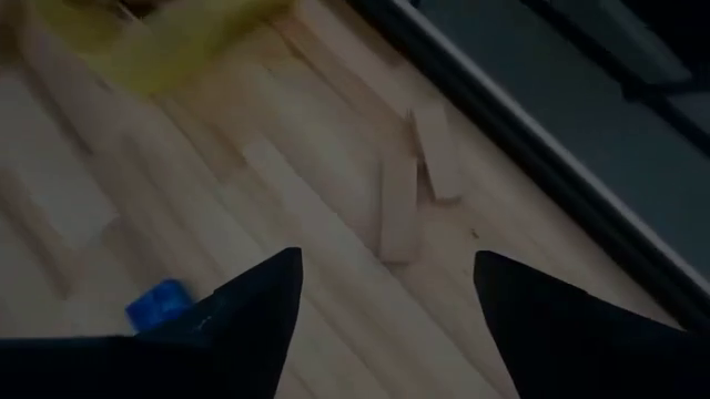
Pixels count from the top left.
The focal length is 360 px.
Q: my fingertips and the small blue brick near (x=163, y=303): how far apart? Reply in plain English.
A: The small blue brick near (x=163, y=303) lies roughly 19.1cm from the fingertips.
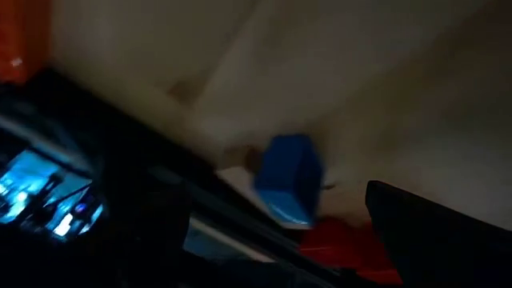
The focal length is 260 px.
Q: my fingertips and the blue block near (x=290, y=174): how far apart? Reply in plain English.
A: The blue block near (x=290, y=174) lies roughly 1.0cm from the fingertips.
